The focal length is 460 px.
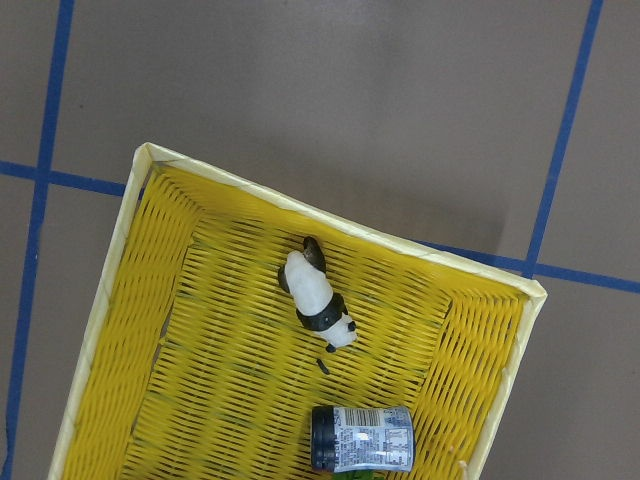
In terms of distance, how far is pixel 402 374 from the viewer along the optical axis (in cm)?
38.6

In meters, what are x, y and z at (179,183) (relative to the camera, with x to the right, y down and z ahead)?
(-0.095, -0.037, 0.313)

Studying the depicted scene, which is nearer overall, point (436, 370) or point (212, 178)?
point (212, 178)

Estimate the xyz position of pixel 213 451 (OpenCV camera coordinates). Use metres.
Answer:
(-0.088, 0.177, 0.382)

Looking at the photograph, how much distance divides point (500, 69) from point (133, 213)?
0.970ft

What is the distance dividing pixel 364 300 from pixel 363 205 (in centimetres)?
7.7

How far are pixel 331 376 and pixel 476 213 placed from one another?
0.181m

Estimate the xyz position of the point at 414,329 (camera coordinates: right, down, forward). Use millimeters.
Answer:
(78, 75, 381)

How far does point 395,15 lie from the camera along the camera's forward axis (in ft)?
1.158

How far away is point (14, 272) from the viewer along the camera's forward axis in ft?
1.180

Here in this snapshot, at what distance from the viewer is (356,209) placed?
37.2cm

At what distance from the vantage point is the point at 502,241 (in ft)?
1.265

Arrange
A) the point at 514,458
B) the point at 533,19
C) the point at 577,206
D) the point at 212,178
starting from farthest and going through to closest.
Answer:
1. the point at 514,458
2. the point at 577,206
3. the point at 533,19
4. the point at 212,178

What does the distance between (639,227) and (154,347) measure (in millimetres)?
415

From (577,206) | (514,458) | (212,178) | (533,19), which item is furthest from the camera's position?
(514,458)

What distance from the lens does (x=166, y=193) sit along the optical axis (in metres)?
0.309

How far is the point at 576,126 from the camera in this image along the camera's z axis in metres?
0.377

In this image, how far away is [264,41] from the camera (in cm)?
34.9

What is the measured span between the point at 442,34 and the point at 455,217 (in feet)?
0.471

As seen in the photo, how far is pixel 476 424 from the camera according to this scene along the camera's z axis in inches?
12.86

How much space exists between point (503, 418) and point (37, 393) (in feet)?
1.300

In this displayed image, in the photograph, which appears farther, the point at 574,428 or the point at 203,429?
the point at 574,428

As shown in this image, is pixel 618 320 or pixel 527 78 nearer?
pixel 527 78
